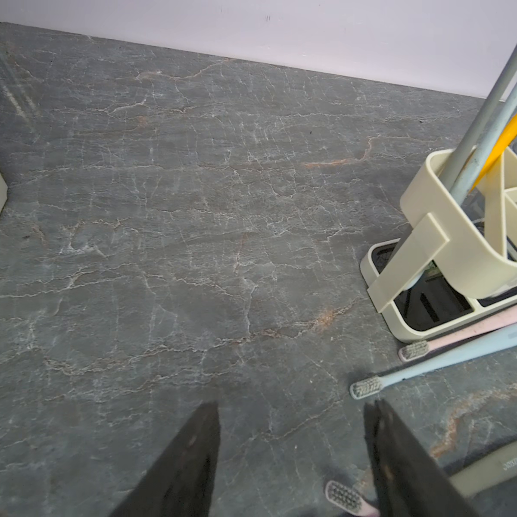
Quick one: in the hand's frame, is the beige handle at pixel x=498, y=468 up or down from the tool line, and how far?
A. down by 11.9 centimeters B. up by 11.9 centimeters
A. down by 11.9 centimeters
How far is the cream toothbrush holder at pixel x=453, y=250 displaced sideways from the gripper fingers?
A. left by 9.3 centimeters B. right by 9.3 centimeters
B. right by 9.3 centimeters
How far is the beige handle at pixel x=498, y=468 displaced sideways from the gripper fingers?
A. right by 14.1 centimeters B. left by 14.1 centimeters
A. right by 14.1 centimeters
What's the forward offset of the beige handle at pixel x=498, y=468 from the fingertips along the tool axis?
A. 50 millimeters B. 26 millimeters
A. 50 millimeters
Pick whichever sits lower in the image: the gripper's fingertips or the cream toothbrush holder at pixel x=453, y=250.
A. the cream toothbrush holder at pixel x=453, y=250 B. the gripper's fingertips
B. the gripper's fingertips
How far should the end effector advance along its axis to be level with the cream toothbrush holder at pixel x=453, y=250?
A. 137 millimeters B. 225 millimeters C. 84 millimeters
C. 84 millimeters
